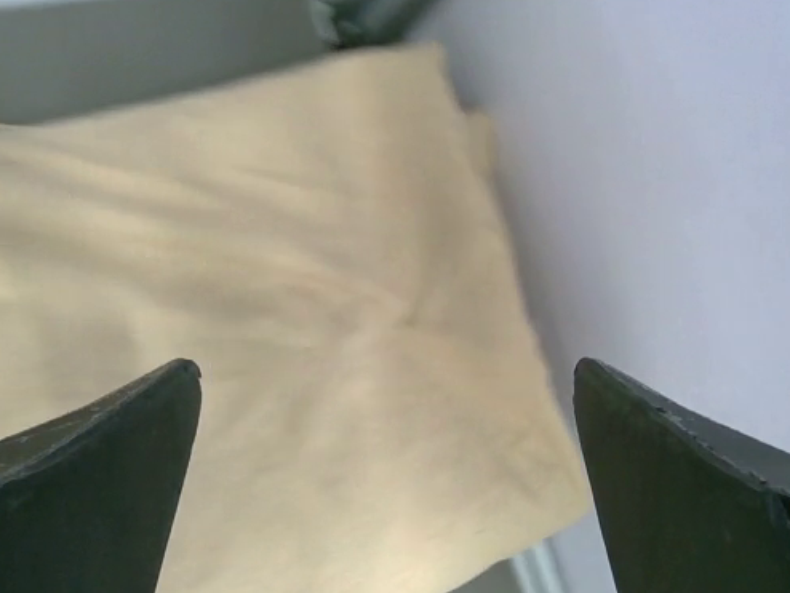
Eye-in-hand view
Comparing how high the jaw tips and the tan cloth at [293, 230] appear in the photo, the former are lower.
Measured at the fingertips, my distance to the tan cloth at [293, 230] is 9.3 centimeters.
